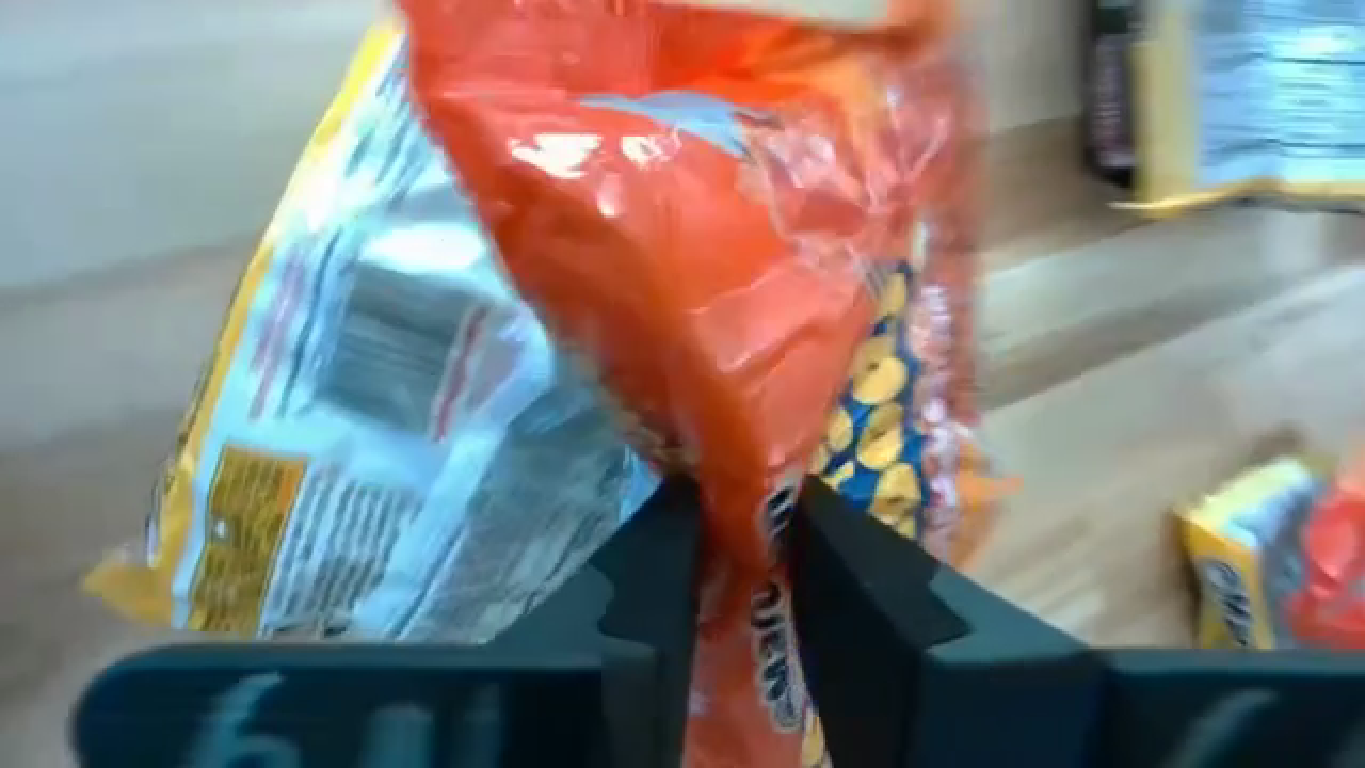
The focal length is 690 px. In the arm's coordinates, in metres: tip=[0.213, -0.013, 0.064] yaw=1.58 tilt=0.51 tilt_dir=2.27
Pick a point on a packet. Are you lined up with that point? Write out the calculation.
Packet: at (1248, 65)
Going straight down, the gripper lands at: (612, 455)
Gap right in the picture: about 0.154 m
Gap up in the picture: about 0.101 m
Picture right, in the arm's axes = (cos(yaw), sin(yaw)) = (cos(1.58), sin(1.58)) = (-0.009, 1.000)
Picture up, in the arm's axes = (-sin(yaw), cos(yaw)) = (-1.000, -0.009)
Move = gap right * picture right + gap up * picture up = 0.154 * (-0.009, 1.000) + 0.101 * (-1.000, -0.009) = (-0.102, 0.153) m
New position = tip + move = (0.213, -0.013) + (-0.102, 0.153) = (0.111, 0.140) m
Distance to move = sqrt((-0.102)^2 + 0.153^2) = 0.184 m
Lined up (within 0.02 m)? 0.184 >= 0.02, so no
